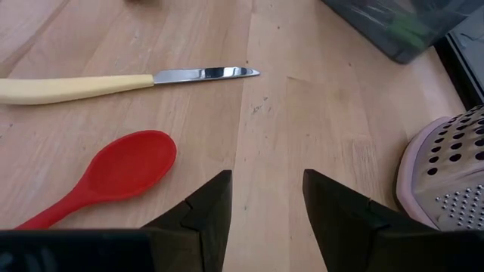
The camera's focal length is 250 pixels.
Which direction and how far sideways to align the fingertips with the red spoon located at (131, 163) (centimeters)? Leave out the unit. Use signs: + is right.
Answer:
-8.8
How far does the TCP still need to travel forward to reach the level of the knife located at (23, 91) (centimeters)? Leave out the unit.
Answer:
7.8
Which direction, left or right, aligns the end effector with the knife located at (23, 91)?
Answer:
left
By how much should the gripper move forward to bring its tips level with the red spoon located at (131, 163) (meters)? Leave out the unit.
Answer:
0.055
